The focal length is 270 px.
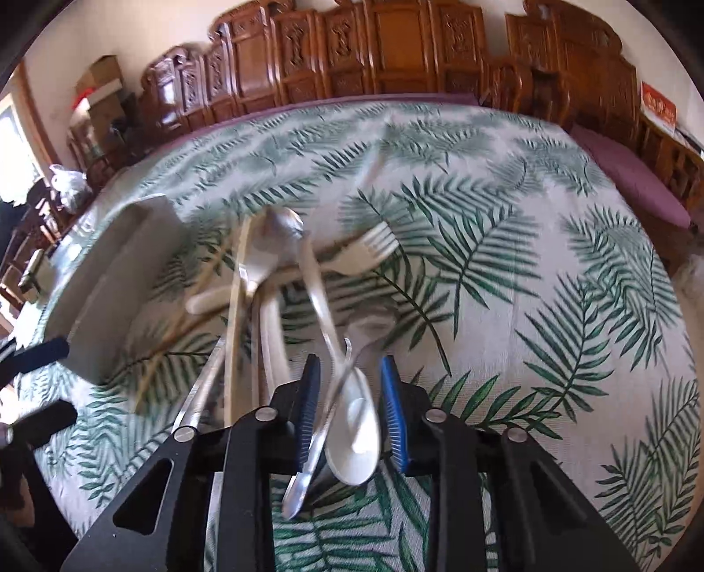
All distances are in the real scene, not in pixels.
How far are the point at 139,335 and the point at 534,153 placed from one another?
0.508 metres

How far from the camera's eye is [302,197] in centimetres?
25.8

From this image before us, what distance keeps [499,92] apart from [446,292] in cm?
81.0

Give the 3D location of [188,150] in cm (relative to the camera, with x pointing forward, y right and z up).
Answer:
(50.8, -39.7, 36.0)

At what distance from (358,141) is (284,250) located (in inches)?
9.51

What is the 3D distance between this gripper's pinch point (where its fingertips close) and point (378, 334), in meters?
0.033

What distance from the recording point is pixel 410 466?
6.5 centimetres

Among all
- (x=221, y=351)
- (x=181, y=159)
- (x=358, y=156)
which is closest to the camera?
(x=221, y=351)

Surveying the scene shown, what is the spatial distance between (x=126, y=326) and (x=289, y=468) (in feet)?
0.755

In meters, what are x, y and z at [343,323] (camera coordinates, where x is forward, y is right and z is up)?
(0.165, -0.004, -0.016)

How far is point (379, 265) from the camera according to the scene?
189mm

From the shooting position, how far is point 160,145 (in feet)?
4.130

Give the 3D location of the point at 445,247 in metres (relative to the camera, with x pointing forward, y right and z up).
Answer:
(0.190, 0.070, 0.036)

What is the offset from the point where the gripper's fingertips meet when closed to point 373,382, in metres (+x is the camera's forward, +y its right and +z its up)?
(0.011, 0.011, -0.009)

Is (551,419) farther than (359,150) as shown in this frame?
No

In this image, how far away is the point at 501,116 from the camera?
1.215 ft

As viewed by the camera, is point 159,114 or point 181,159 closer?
point 181,159

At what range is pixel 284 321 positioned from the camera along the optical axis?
17.3 centimetres

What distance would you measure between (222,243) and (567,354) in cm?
29.3

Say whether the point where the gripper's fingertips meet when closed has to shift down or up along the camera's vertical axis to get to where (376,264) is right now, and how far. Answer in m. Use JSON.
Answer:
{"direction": "up", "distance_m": 0.058}

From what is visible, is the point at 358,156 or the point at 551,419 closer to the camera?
the point at 551,419

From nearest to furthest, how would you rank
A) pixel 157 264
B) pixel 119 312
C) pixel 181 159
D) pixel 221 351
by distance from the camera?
pixel 221 351
pixel 119 312
pixel 157 264
pixel 181 159

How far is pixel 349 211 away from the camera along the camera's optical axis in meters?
0.231

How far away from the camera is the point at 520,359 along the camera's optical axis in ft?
0.434

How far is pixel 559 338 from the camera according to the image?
13.4 cm

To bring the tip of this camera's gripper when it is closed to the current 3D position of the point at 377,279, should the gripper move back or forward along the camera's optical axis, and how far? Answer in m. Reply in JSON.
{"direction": "forward", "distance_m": 0.053}

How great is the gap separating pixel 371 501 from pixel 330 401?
57 millimetres
